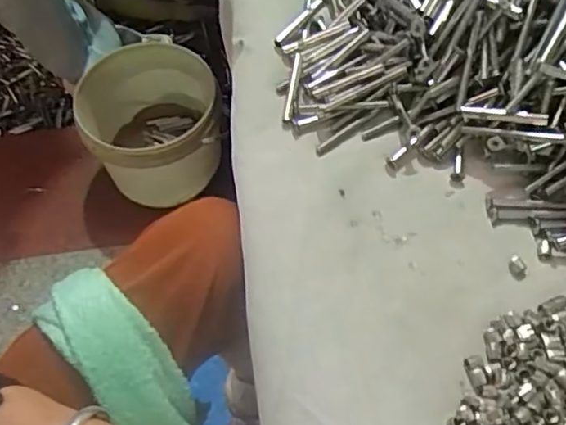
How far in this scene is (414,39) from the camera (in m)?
0.49

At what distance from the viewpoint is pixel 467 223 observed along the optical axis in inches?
18.39

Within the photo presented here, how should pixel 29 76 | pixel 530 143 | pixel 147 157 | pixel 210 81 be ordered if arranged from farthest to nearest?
pixel 29 76 > pixel 210 81 > pixel 147 157 > pixel 530 143

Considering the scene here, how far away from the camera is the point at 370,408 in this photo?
0.40 meters

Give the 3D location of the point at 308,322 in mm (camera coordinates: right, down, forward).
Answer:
(19, 81, 433)

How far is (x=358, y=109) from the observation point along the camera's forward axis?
1.672 ft

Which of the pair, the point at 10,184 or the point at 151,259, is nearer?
the point at 151,259

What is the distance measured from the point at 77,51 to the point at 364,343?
2.932 feet

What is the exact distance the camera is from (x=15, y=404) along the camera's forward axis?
0.33 metres

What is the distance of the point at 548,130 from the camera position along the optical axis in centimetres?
45.9

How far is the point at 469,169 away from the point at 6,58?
3.965ft

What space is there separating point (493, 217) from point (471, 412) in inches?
6.11

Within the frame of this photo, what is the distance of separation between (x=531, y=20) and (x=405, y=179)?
0.528 feet

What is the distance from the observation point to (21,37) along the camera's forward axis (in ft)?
3.36

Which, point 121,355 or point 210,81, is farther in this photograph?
point 210,81

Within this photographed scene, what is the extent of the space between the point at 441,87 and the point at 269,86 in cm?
15.1

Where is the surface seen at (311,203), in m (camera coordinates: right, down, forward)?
(0.023, -0.007, 0.475)

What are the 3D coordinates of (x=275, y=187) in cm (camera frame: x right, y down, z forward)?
(-0.6, -2.1, 48.8)

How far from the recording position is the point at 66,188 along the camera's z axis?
3.478 ft

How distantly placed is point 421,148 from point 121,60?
2.146ft

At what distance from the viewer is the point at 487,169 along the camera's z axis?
489 millimetres

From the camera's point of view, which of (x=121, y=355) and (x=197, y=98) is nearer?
(x=121, y=355)

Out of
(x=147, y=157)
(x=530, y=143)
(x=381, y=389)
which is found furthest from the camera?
(x=147, y=157)
